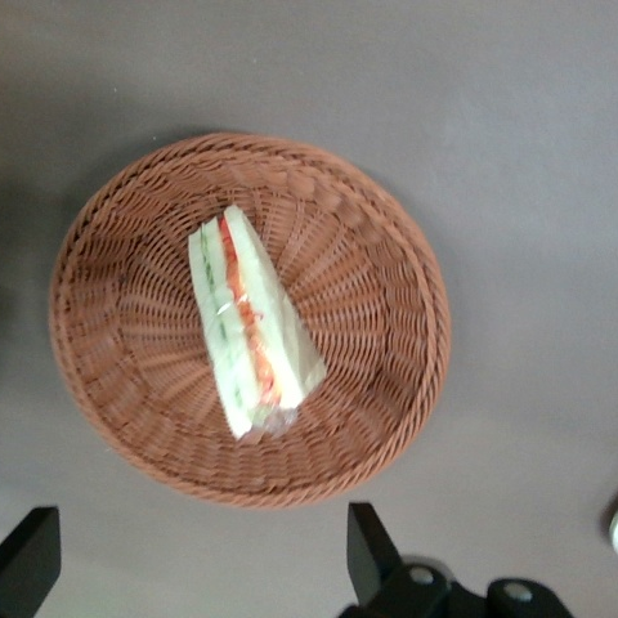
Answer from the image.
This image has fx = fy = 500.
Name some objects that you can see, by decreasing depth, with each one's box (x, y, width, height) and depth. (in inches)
wicker basket: [50, 134, 399, 373]; 15.1 in
wrapped sandwich: [188, 206, 138, 233]; 11.9 in

